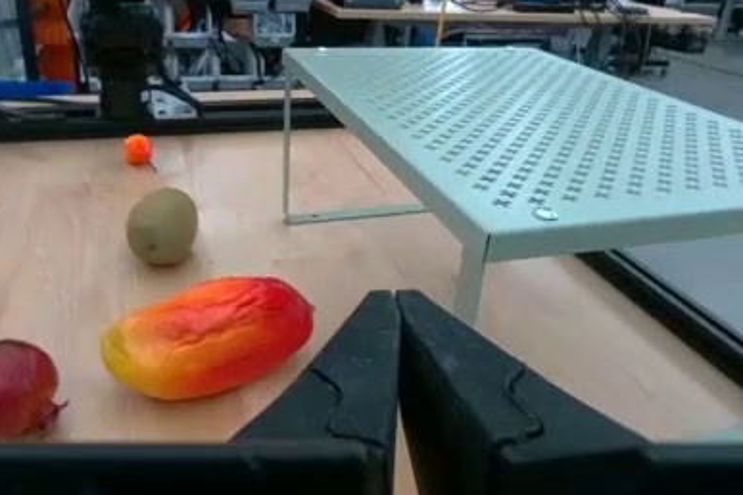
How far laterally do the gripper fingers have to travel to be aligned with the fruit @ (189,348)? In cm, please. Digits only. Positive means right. -8.9
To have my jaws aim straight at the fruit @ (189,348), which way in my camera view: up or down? down
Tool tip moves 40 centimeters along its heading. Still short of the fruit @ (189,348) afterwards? no
